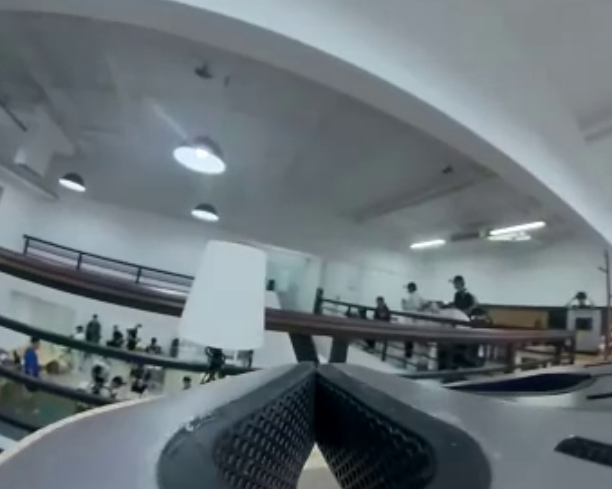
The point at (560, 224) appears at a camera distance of 162.4 in.
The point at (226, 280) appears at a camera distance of 17.0 in.
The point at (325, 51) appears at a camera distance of 43.0 in.
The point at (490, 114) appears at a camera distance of 61.5 in.
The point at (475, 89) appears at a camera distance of 61.8 in.
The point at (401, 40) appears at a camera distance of 53.4 in.
